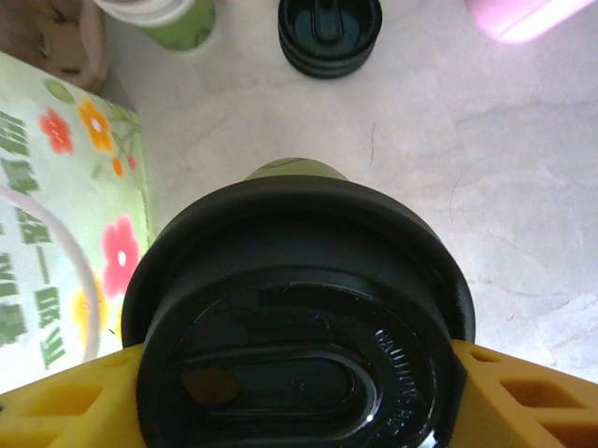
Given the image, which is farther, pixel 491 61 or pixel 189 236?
pixel 491 61

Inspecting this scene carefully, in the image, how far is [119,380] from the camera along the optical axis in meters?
0.071

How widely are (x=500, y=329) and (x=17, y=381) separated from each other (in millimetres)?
418

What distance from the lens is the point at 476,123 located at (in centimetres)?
36.7

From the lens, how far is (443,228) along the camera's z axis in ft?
1.245

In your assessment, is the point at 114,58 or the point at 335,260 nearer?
the point at 335,260

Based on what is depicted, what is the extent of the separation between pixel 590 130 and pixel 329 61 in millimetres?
279

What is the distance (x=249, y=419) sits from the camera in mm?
85

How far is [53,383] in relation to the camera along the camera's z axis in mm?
71

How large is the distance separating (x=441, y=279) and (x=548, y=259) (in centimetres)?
37.7

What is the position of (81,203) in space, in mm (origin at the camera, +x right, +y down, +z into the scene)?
(-138, -14, 237)

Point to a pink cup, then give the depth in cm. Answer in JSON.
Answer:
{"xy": [528, 17], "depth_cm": 31.3}

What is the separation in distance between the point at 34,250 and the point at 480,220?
1.244 ft

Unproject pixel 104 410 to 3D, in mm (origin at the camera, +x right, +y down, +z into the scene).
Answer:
(-33, 32, 63)

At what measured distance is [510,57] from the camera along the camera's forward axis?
14.14 inches

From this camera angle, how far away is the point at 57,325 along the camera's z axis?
20.3 cm

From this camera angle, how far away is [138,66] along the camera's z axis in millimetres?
363

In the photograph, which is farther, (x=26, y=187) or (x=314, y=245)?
(x=26, y=187)

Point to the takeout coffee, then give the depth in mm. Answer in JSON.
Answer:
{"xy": [297, 280], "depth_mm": 66}
